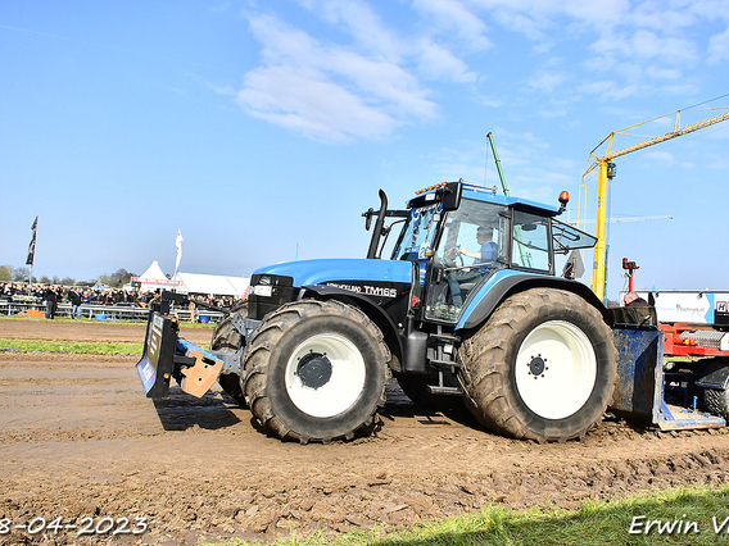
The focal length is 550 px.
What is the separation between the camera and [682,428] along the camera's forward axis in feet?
20.1

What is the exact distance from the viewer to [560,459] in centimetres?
483

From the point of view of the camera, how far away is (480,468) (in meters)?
4.44

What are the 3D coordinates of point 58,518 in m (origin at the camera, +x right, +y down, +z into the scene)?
(-1.74, 1.40, 3.15)

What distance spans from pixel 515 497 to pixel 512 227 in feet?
10.2

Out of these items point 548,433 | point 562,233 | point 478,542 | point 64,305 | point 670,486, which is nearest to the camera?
point 478,542

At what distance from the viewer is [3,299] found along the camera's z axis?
27847 mm

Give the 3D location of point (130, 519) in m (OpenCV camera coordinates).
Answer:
(-1.36, 1.44, 3.21)

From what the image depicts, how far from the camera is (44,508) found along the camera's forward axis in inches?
129

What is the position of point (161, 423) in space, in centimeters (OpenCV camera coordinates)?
(-205, 152, 555)

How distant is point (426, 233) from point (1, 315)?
23.5 m

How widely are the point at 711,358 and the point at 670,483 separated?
3799mm

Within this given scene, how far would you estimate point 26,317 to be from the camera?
912 inches

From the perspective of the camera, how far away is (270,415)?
4.62 m

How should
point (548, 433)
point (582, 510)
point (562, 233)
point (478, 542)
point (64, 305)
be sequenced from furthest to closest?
point (64, 305) → point (562, 233) → point (548, 433) → point (582, 510) → point (478, 542)

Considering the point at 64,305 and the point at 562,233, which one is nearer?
the point at 562,233

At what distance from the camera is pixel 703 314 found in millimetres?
10655

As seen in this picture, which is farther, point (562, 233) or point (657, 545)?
point (562, 233)

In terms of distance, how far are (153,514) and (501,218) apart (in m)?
4.37

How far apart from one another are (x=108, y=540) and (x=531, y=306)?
403cm

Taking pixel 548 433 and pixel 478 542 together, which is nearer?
pixel 478 542

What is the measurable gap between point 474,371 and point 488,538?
7.38 ft

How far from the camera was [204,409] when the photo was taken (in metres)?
6.27
